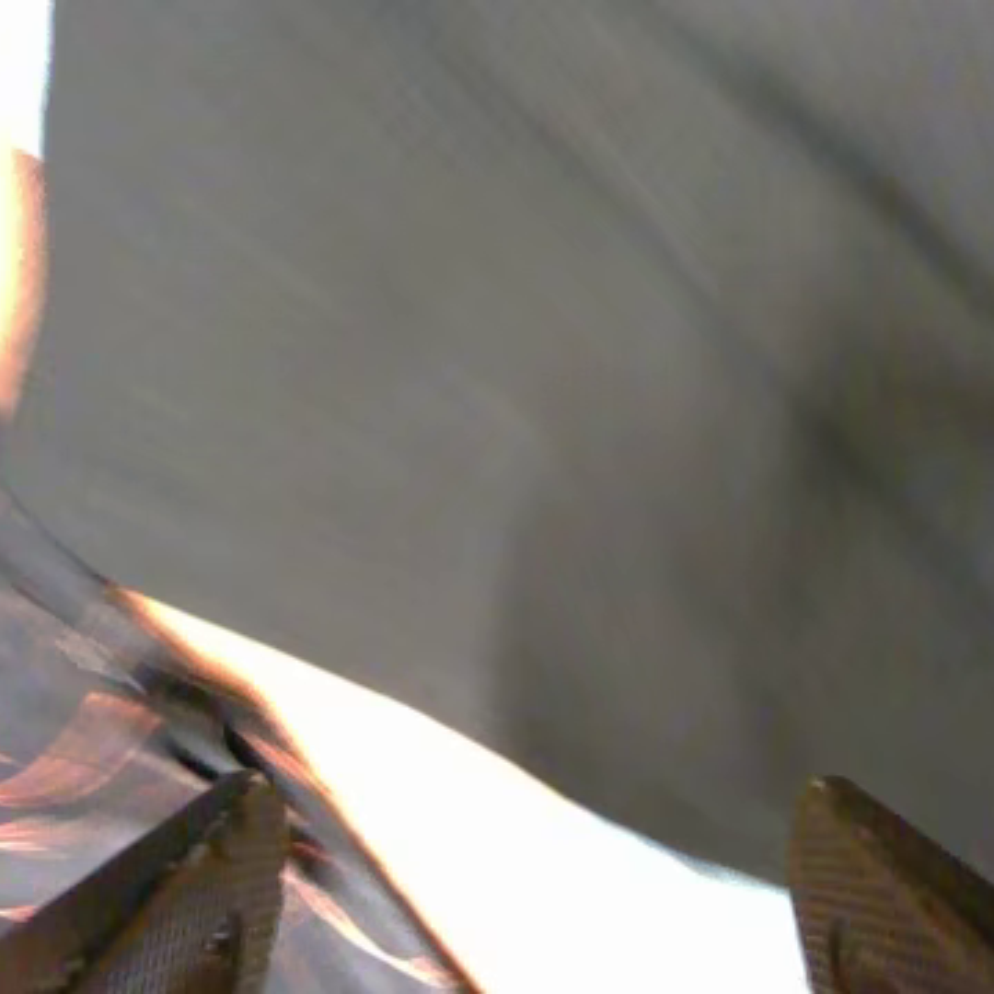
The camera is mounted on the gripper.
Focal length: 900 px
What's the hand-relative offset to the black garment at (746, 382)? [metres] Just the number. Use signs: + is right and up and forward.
+0.031, +0.031, +0.055

